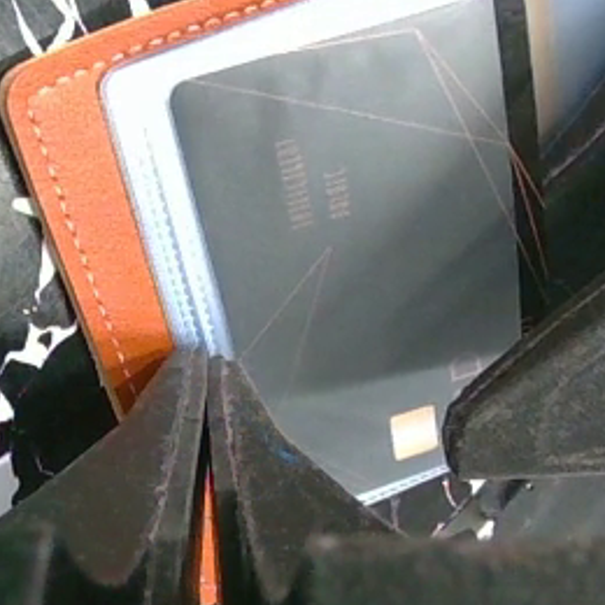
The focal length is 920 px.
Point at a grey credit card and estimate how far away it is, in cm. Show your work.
Location: (364, 164)
Edges: (224, 303), (540, 214)
Apparent size = √((540 − 224)² + (303 − 214)²) = 328 px
Actual size ≈ 5.4 cm
Depth = focal length × actual size ÷ apparent size = 920 × 5.4 ÷ 328 = 15.1 cm
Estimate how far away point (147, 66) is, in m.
0.126
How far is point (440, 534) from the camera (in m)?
0.234
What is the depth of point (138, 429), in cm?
10.6
